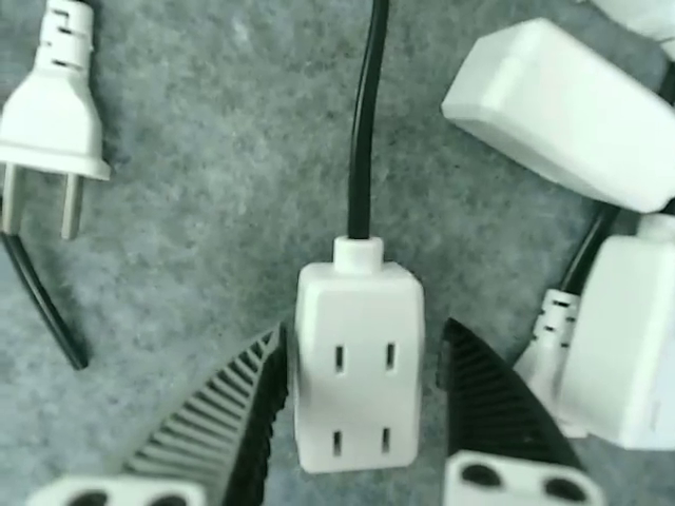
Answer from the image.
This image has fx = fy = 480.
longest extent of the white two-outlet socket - 6 centimetres
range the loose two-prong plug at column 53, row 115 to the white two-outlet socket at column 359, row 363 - 9 centimetres
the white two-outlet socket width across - 3 centimetres
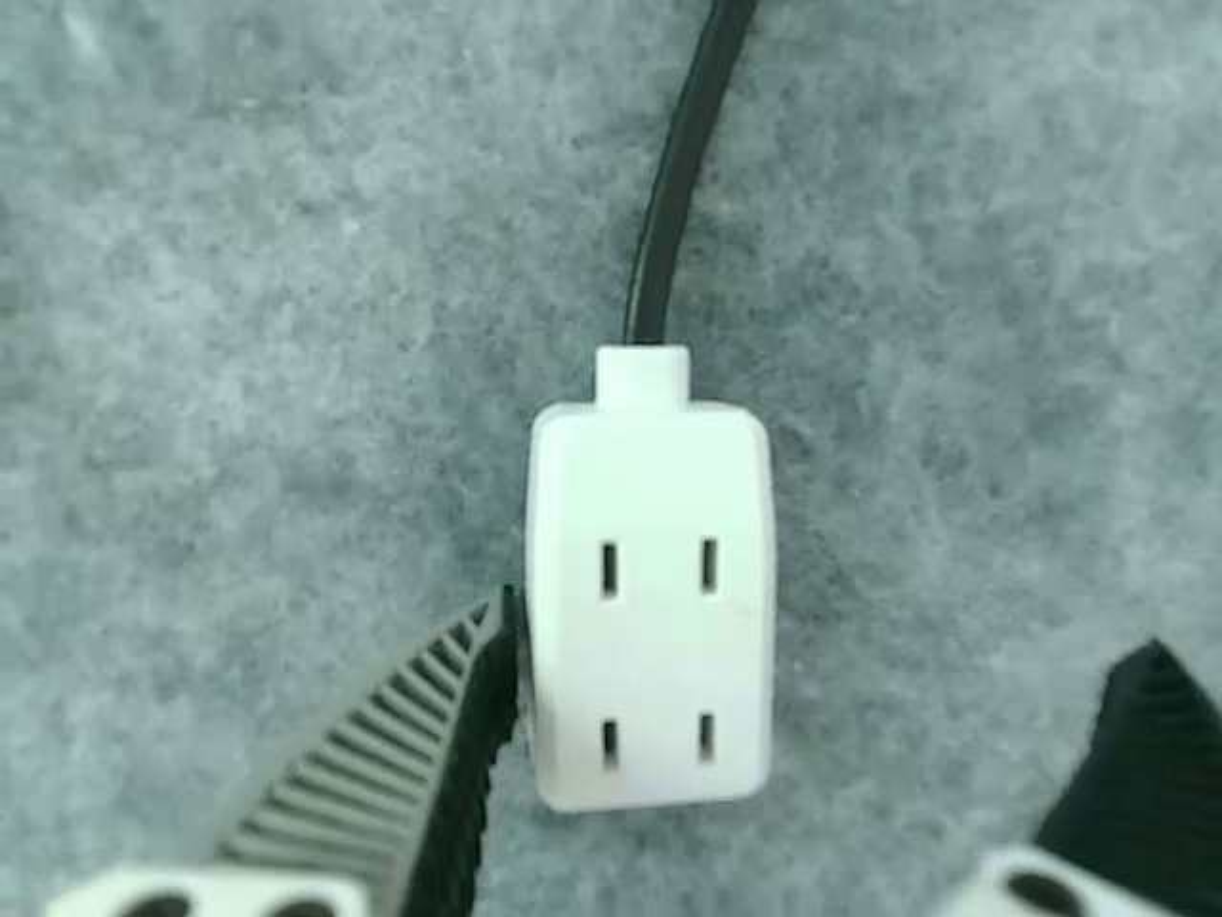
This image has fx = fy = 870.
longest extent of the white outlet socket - 5 centimetres
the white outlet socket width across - 3 centimetres
